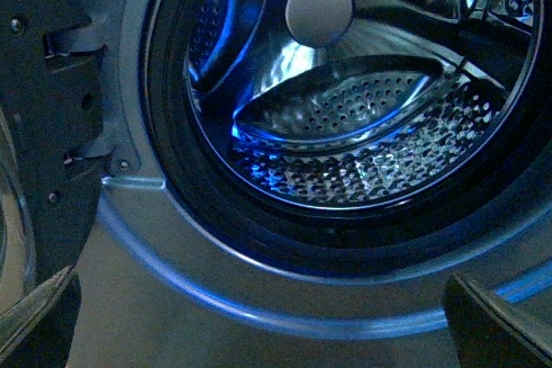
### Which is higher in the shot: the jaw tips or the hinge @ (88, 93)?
In the shot, the hinge @ (88, 93) appears higher than the jaw tips.

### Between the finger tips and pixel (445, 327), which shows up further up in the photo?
In the photo, the finger tips appear further up.

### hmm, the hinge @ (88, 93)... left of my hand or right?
Left, as far as I can tell.

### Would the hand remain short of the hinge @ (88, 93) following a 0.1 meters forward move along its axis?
yes

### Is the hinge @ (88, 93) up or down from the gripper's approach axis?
You'd move down.

